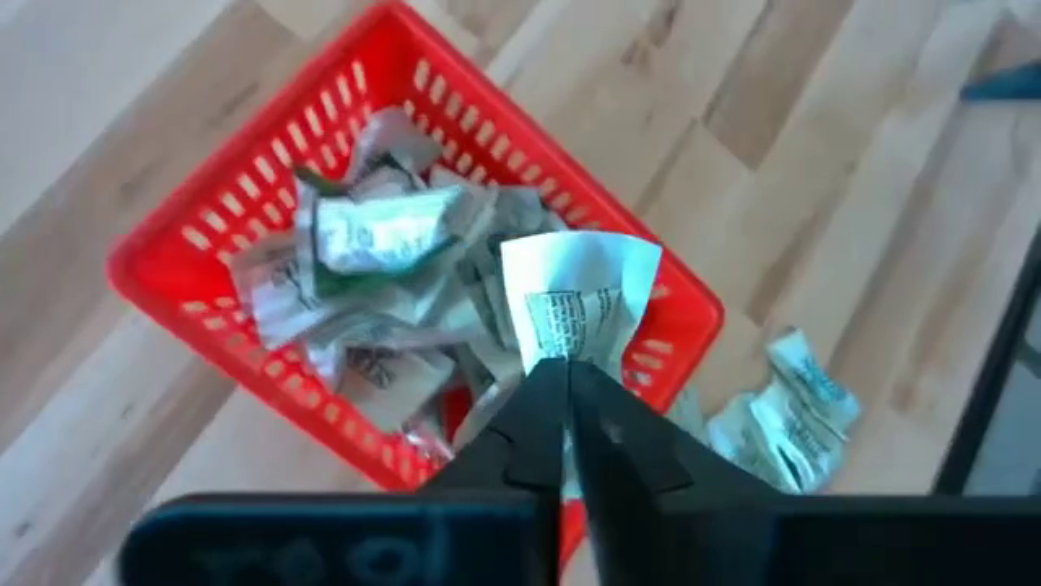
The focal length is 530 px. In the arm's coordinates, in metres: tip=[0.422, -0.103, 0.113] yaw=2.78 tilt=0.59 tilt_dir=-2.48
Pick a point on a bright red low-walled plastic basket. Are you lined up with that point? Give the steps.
Bright red low-walled plastic basket: pixel (392, 64)
Where the gripper would land: (484, 384)
Offset right in the picture ≈ -0.035 m
Offset up in the picture ≈ 0.102 m
Picture right, in the arm's axes = (cos(yaw), sin(yaw)) = (cos(2.78), sin(2.78)) = (-0.935, 0.354)
Picture up, in the arm's axes = (-sin(yaw), cos(yaw)) = (-0.354, -0.935)
Move = offset right * picture right + offset up * picture up = -0.035 * (-0.935, 0.354) + 0.102 * (-0.354, -0.935) = (-0.003, -0.108) m
Goal = tip + move = (0.422, -0.103) + (-0.003, -0.108) = (0.419, -0.211) m
Distance to move = sqrt((-0.003)^2 + (-0.108)^2) = 0.108 m
Lined up (within 0.02 m)? 0.108 >= 0.02, so no
